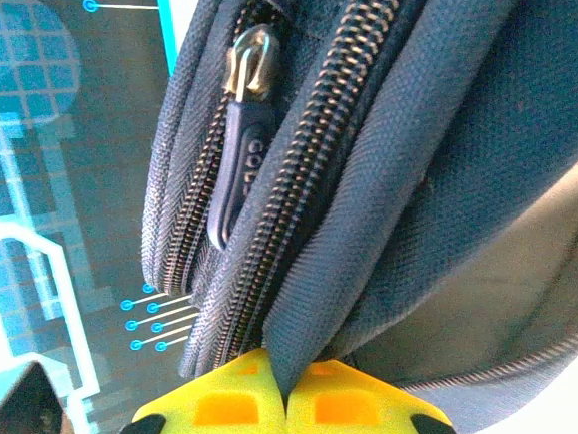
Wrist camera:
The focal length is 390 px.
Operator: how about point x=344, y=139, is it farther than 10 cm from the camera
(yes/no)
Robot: no
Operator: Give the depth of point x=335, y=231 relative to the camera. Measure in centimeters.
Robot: Its depth is about 6.1 cm.
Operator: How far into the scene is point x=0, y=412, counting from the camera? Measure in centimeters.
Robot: It's about 10.9 cm away.
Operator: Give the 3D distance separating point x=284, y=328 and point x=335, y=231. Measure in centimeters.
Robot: Somewhere around 1.9 cm.
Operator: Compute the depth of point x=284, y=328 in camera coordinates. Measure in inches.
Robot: It's about 2.6 in away.
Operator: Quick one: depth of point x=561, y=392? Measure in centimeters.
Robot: The camera is 19.7 cm from point x=561, y=392.
